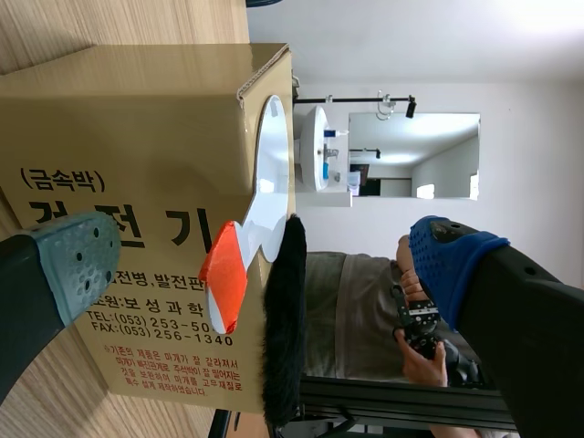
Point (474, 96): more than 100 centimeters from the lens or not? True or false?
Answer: true
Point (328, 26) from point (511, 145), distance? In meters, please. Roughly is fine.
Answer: ~1.47 meters
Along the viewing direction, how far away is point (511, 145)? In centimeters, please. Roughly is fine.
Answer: ~234 centimeters
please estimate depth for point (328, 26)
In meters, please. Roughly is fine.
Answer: ~1.73 meters
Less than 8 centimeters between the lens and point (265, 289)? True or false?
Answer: false
